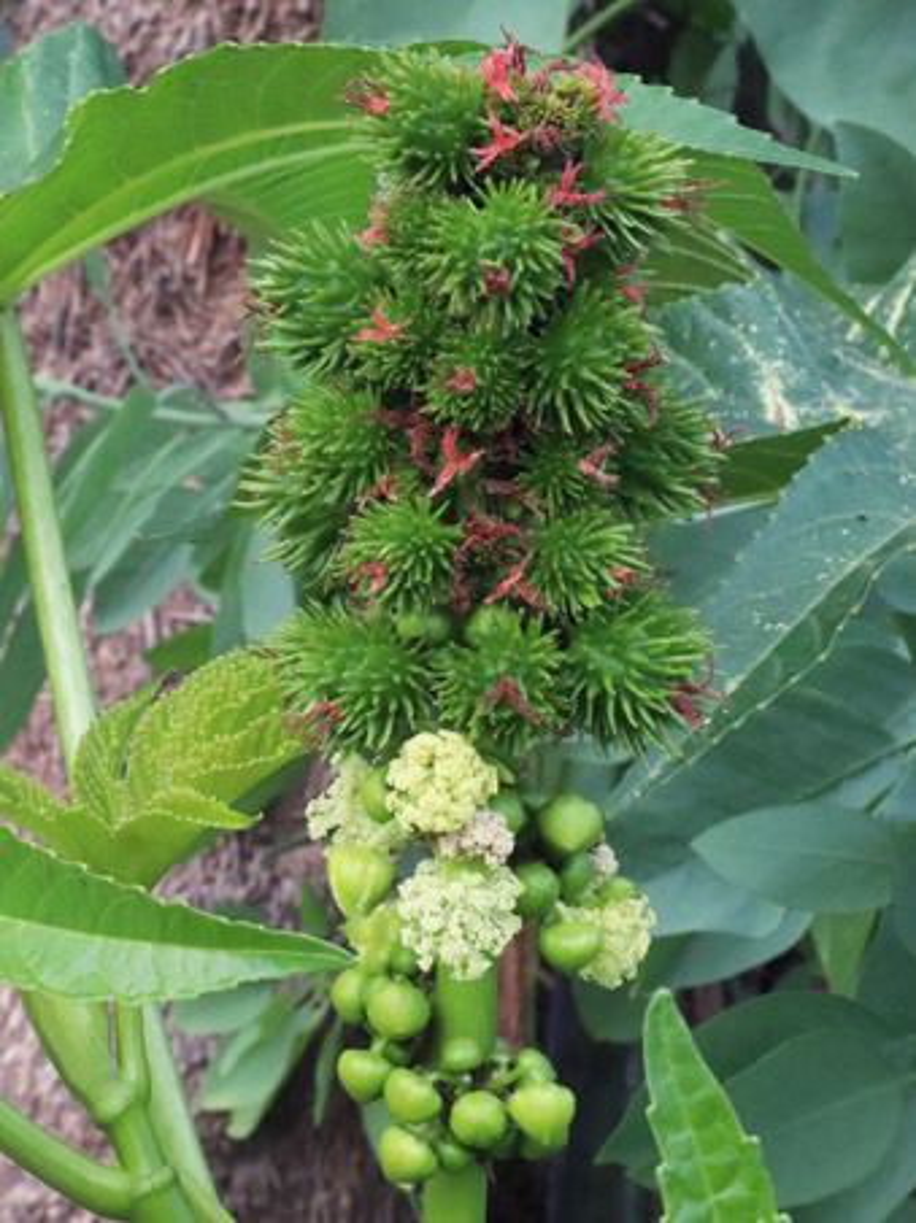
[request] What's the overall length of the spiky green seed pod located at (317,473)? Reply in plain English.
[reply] My estimate is 2.8cm.
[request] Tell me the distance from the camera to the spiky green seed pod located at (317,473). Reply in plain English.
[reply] Its depth is about 38.4cm.
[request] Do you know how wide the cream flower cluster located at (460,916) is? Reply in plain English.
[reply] I'd put it at 1.7cm.
